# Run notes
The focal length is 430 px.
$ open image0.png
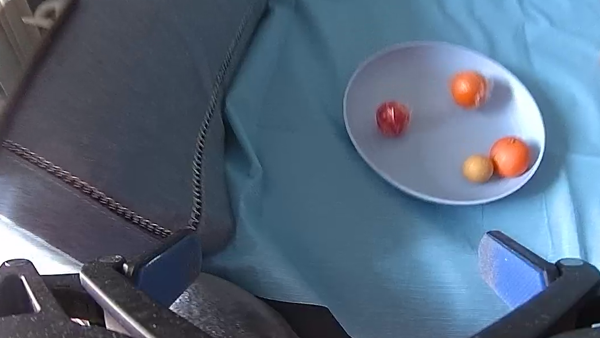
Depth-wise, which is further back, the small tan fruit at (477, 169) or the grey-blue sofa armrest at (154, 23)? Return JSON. {"result": "small tan fruit"}
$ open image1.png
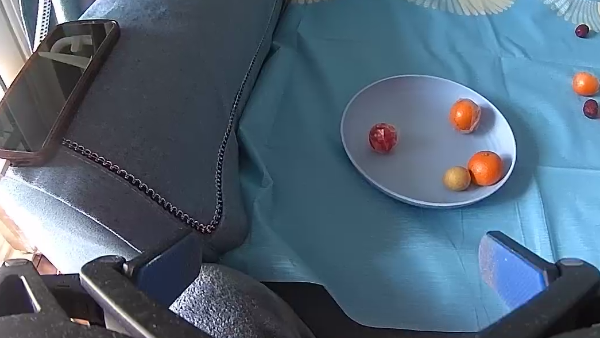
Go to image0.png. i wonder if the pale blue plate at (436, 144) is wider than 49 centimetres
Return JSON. {"result": false}
